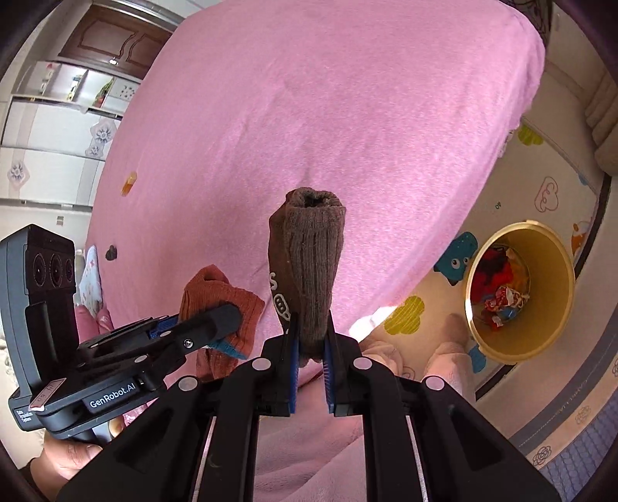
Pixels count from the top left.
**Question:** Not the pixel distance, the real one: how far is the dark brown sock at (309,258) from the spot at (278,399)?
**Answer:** 5.8 cm

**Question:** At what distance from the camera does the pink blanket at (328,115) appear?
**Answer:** 25.8 cm

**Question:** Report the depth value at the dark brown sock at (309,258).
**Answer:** 10.1 cm

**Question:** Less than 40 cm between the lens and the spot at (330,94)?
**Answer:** yes

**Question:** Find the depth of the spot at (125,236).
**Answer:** 68.5 cm

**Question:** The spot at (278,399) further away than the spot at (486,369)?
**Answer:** no

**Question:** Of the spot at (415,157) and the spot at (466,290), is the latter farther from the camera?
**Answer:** yes

